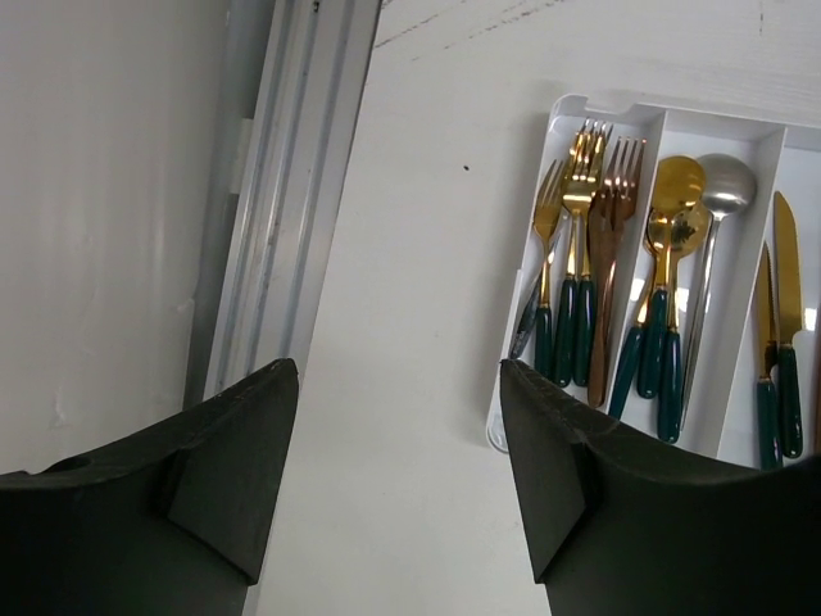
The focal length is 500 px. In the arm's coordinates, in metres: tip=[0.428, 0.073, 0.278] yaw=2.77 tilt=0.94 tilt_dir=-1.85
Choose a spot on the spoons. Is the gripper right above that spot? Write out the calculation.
Spoons: at (666, 258)
Going straight down, the gripper lands at: (447, 350)
Gap right in the image ≈ 0.165 m
Gap up in the image ≈ 0.069 m
Image right, in the arm's axes = (cos(yaw), sin(yaw)) = (cos(2.77), sin(2.77)) = (-0.932, 0.363)
Image up, in the arm's axes = (-sin(yaw), cos(yaw)) = (-0.363, -0.932)
Move = gap right × image right + gap up × image up = 0.165 × (-0.932, 0.363) + 0.069 × (-0.363, -0.932) = (-0.179, -0.004) m
New position = tip + move = (0.428, 0.073) + (-0.179, -0.004) = (0.249, 0.069) m
Length of the move = √((-0.179)² + (-0.004)²) = 0.179 m
Lined up (within 0.02 m)? 0.179 ≥ 0.02, so no
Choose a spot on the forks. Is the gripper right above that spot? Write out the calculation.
Forks: at (584, 258)
Going straight down, the gripper lands at: (447, 350)
Gap right in the image ≈ 0.107 m
Gap up in the image ≈ 0.071 m
Image right, in the arm's axes = (cos(yaw), sin(yaw)) = (cos(2.77), sin(2.77)) = (-0.932, 0.363)
Image up, in the arm's axes = (-sin(yaw), cos(yaw)) = (-0.363, -0.932)
Move = gap right × image right + gap up × image up = 0.107 × (-0.932, 0.363) + 0.071 × (-0.363, -0.932) = (-0.125, -0.027) m
New position = tip + move = (0.428, 0.073) + (-0.125, -0.027) = (0.303, 0.046) m
Length of the move = √((-0.125)² + (-0.027)²) = 0.128 m
Lined up (within 0.02 m)? 0.128 ≥ 0.02, so no
